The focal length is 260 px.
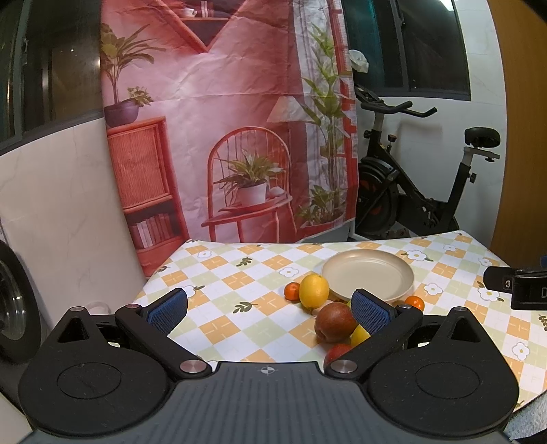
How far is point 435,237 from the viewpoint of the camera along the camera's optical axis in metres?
0.633

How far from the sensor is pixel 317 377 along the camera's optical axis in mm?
56

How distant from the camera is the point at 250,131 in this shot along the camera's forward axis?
3.247ft

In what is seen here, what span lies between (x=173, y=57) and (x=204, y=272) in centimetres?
75.7

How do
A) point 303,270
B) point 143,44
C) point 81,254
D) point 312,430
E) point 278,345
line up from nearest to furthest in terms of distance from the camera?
point 312,430 < point 278,345 < point 303,270 < point 143,44 < point 81,254

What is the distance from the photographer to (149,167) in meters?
0.807

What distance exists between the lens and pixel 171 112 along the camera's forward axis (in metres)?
0.788

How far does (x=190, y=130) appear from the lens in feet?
2.795

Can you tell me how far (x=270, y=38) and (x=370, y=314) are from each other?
1183mm

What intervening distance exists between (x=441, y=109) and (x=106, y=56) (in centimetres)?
169.9

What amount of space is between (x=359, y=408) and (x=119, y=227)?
123.7 centimetres

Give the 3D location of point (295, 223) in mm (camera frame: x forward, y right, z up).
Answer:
(1275, 135, 39)

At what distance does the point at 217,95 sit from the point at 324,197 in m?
0.763

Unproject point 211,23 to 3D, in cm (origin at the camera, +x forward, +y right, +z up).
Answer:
(73.3, -21.9, 80.9)

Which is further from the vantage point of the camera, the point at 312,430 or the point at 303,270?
the point at 303,270

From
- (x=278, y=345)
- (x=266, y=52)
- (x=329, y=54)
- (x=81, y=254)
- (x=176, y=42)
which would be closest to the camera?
(x=278, y=345)

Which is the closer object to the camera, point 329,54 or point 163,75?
point 163,75

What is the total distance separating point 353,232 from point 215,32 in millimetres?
1378

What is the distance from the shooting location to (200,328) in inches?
16.62

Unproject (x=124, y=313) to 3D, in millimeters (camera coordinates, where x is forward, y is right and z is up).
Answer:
(87, -58, -33)

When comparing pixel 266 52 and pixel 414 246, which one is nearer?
pixel 414 246

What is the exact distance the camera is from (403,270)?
49.3cm

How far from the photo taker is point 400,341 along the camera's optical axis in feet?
0.232
